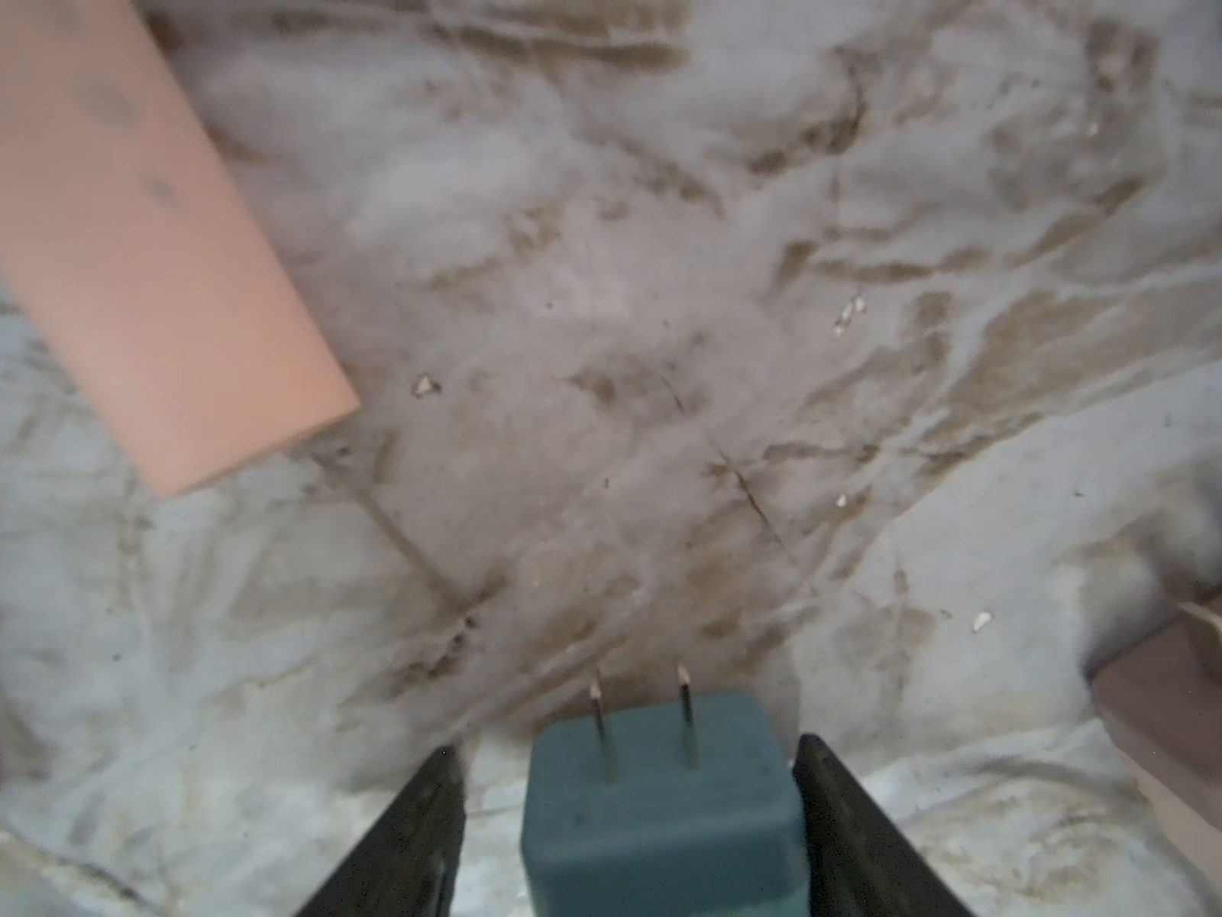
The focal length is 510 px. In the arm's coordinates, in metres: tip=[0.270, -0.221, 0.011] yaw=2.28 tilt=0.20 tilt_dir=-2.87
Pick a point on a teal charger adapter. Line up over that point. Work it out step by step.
Teal charger adapter: at (662, 813)
Going straight down, the gripper lands at: (621, 768)
Offset right in the picture ≈ 0.004 m
Offset up in the picture ≈ 0.012 m (as if seen from straight overhead; perspective puts the point's pixel below the landing spot)
Picture right, in the arm's axes = (cos(yaw), sin(yaw)) = (cos(2.28), sin(2.28)) = (-0.651, 0.759)
Picture up, in the arm's axes = (-sin(yaw), cos(yaw)) = (-0.759, -0.651)
Move = offset right × picture right + offset up × picture up = 0.004 × (-0.651, 0.759) + 0.012 × (-0.759, -0.651) = (-0.012, -0.005) m
Target = tip + move = (0.270, -0.221) + (-0.012, -0.005) = (0.258, -0.226) m
Length of the move = √((-0.012)² + (-0.005)²) = 0.013 m
Lined up before moving (within 0.02 m)? 0.013 < 0.02, so yes
